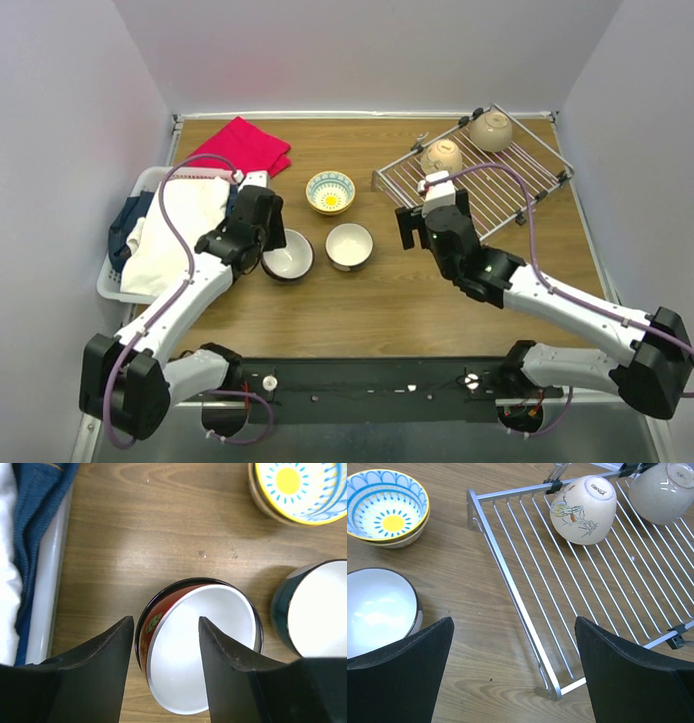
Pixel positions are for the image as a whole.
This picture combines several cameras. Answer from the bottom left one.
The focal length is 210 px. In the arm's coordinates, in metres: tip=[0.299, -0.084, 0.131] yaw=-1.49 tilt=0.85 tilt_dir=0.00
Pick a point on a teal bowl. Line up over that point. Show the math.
Teal bowl: pixel (317, 609)
Going straight down, the gripper lands at: (165, 621)
Error right in the image ≈ 0.188 m
Error up in the image ≈ -0.002 m
Image right, in the arm's axes = (cos(yaw), sin(yaw)) = (cos(-1.49), sin(-1.49)) = (0.081, -0.997)
Image up, in the arm's axes = (-sin(yaw), cos(yaw)) = (0.997, 0.081)
Move = error right · image right + error up · image up = 0.188 · (0.081, -0.997) + (-0.002) · (0.997, 0.081) = (0.013, -0.188) m
Goal = tip + move = (0.299, -0.084) + (0.013, -0.188) = (0.312, -0.272) m
Distance to move = √(0.013² + (-0.188)²) = 0.188 m
Lined up before the move (within 0.02 m)? 0.188 ≥ 0.02, so no
